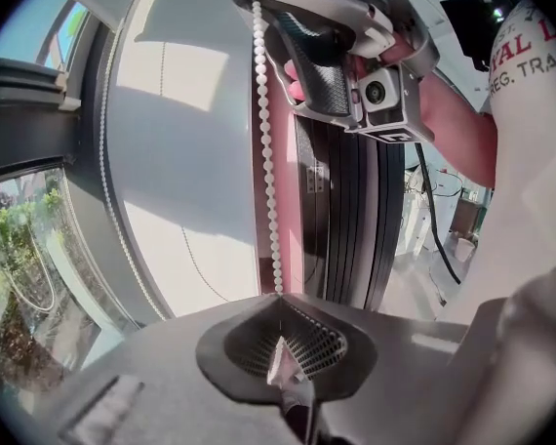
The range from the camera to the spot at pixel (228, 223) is 24 cm.
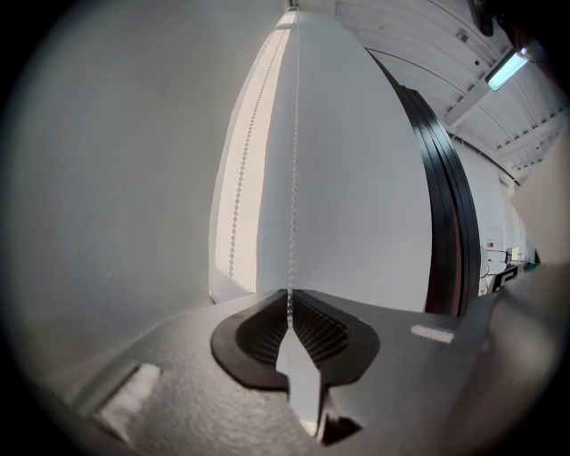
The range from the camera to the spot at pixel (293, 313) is 10 cm.
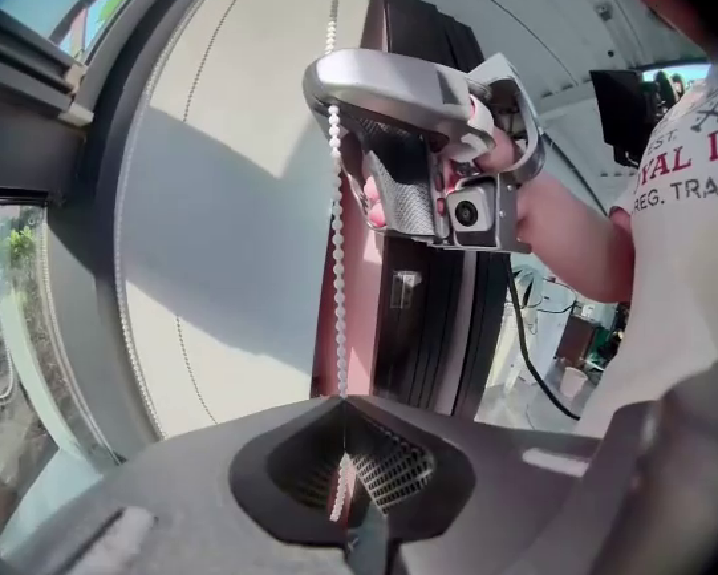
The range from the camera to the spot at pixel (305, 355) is 23 cm.
